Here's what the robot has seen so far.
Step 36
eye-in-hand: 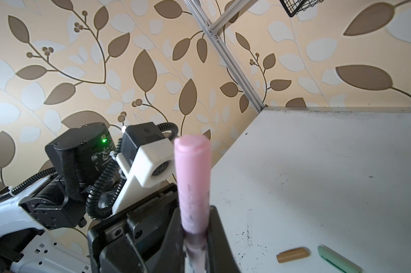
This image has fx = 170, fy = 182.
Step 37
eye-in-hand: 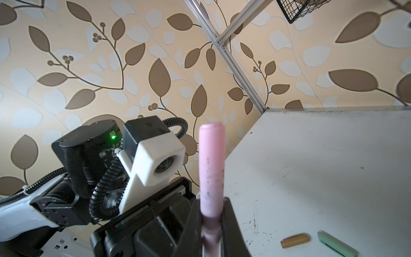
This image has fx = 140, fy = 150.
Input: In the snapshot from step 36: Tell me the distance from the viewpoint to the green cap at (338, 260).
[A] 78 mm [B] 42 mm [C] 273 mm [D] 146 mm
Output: C
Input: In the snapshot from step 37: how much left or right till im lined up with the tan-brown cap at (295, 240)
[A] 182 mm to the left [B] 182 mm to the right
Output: B
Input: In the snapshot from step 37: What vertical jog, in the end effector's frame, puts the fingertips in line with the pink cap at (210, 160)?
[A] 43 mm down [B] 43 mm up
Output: B
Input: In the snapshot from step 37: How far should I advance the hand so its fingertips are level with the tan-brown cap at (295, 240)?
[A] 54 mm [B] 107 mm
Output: B
